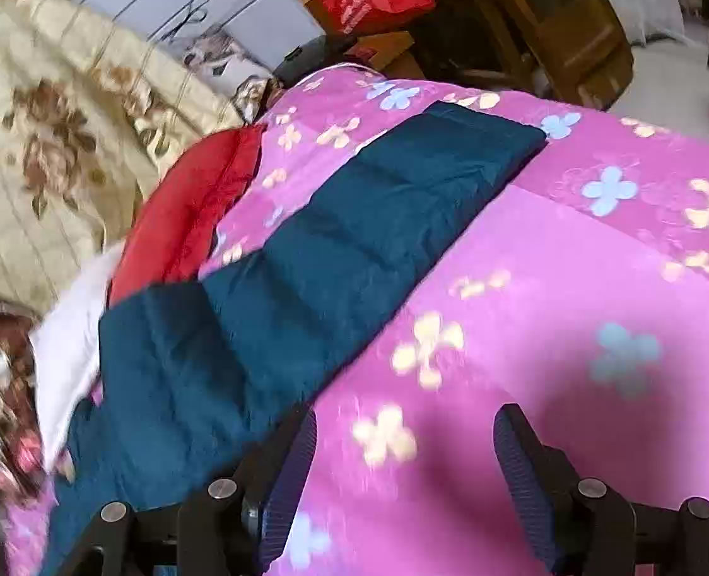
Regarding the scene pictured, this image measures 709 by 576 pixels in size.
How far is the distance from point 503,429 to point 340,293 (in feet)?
0.658

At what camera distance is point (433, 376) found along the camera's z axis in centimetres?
22.6

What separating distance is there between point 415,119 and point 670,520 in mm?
374

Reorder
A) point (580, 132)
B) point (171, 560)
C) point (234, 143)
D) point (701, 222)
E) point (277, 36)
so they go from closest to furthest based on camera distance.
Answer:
1. point (171, 560)
2. point (701, 222)
3. point (580, 132)
4. point (234, 143)
5. point (277, 36)

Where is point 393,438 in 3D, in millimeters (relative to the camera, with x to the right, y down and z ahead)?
(22, 89, 219)

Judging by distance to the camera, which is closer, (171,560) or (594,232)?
(171,560)

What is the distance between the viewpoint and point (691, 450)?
119mm

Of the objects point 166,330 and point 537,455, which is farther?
point 166,330

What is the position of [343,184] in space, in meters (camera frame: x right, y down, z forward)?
(-0.011, -0.096, 0.352)

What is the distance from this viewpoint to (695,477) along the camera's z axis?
110mm

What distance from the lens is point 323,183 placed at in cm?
38.0

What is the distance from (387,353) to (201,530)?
0.660ft

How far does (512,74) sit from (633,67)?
475 millimetres

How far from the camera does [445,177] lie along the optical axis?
0.289m

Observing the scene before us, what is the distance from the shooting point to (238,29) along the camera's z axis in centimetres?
85.2

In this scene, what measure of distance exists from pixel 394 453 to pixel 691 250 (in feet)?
0.713

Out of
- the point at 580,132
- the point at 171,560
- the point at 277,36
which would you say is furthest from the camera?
the point at 277,36

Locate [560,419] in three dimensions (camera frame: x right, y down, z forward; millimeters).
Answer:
(103, 66, 169)

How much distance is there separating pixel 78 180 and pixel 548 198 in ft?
2.908

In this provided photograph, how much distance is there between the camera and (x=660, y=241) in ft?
0.588

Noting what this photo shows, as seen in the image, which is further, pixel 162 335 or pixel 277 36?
pixel 277 36

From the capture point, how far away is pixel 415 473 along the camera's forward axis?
0.654 feet

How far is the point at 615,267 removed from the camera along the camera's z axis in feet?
0.626
